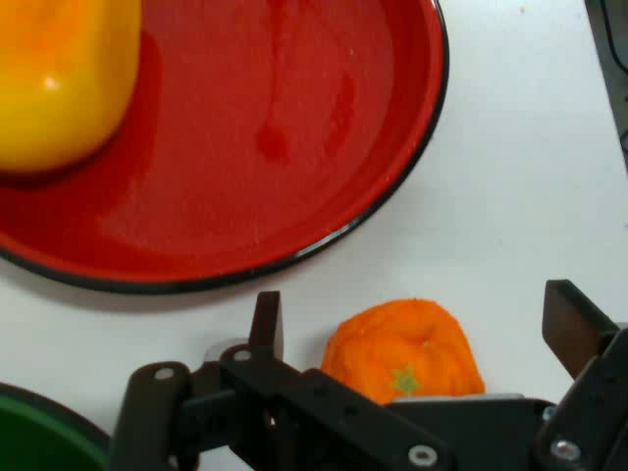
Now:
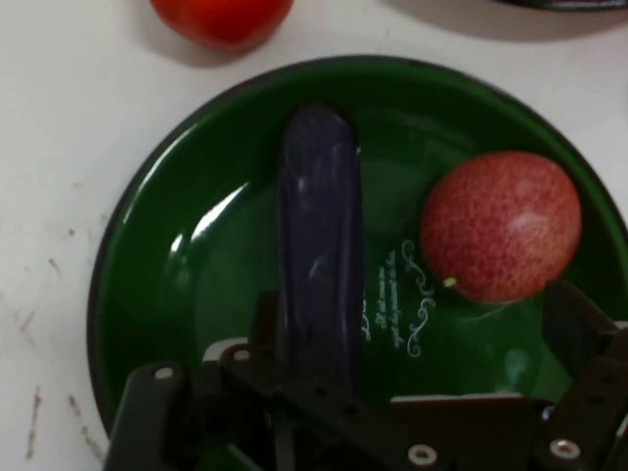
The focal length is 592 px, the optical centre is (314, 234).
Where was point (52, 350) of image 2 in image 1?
out of view
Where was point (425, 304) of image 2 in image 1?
out of view
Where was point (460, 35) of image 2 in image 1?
[82, 304]
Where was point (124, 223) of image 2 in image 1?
out of view
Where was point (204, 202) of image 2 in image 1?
out of view
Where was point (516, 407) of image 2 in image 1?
on the gripper
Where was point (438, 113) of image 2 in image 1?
[1, 433]
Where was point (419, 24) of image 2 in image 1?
[33, 293]
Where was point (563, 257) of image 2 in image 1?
out of view
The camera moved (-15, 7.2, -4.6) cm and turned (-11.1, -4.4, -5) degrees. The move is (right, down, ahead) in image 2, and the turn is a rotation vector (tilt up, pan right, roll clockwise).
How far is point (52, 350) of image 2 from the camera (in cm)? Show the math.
Match in image 1: out of view, so can't triangulate
Estimated depth ≈ 26.1 cm
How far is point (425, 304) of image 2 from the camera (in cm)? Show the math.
Match in image 1: out of view, so can't triangulate
Estimated depth ≈ 26.2 cm
